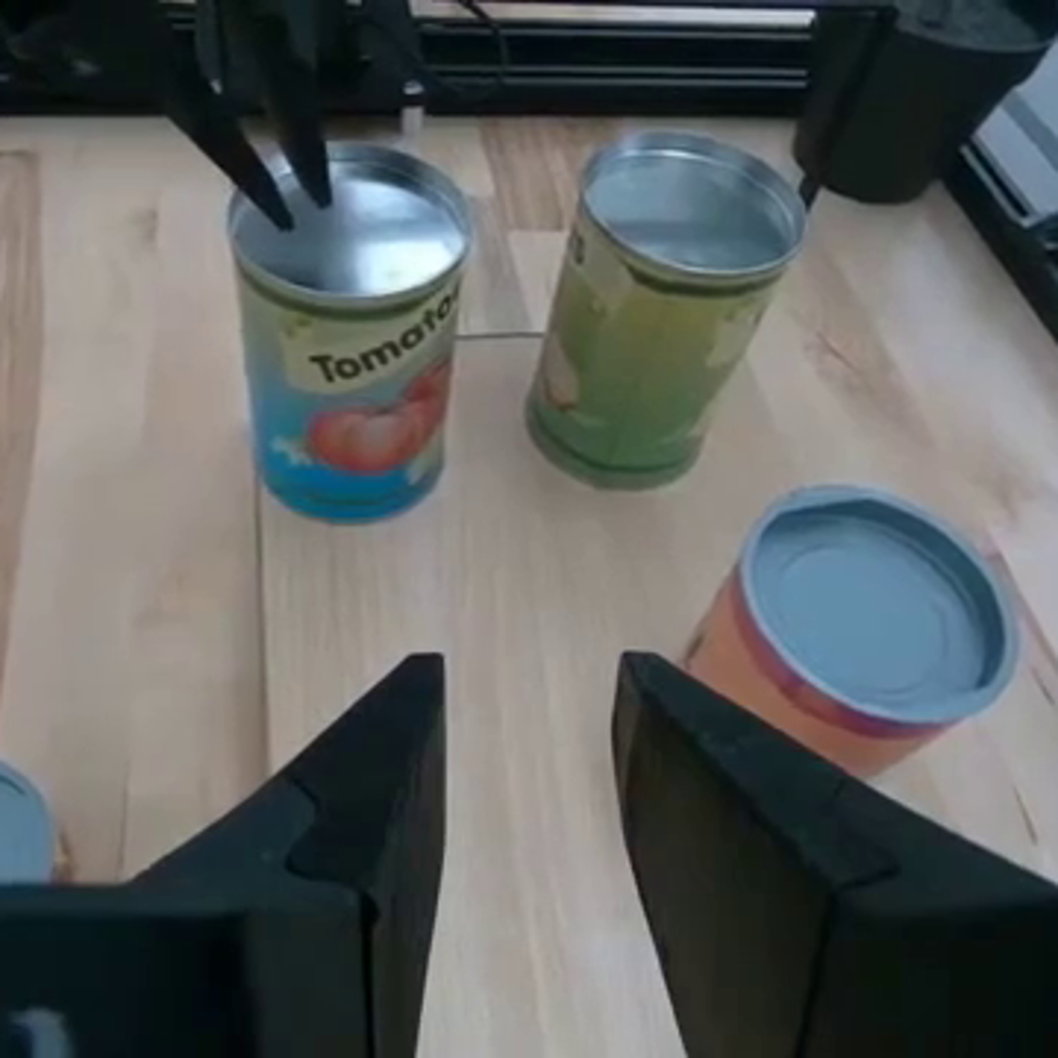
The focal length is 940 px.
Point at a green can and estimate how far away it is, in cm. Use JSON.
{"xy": [671, 310], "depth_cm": 27.3}
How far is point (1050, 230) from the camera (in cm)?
49.2
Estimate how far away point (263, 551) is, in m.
0.31
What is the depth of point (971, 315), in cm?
48.7
